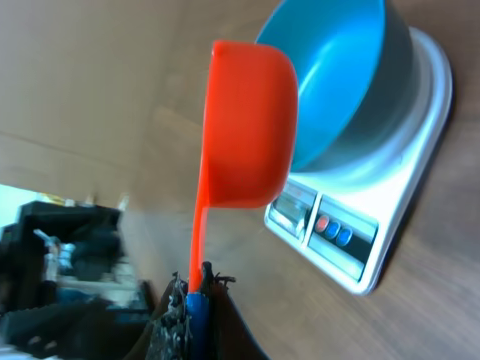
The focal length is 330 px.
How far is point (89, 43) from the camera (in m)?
0.878
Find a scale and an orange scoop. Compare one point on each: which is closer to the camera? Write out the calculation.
Scale: at (336, 210), depth ≈ 29.4 cm
Orange scoop: at (252, 86), depth ≈ 10.0 cm
Comparison: 10.0 < 29.4
Answer: orange scoop
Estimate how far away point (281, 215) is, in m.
0.365
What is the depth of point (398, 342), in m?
0.242
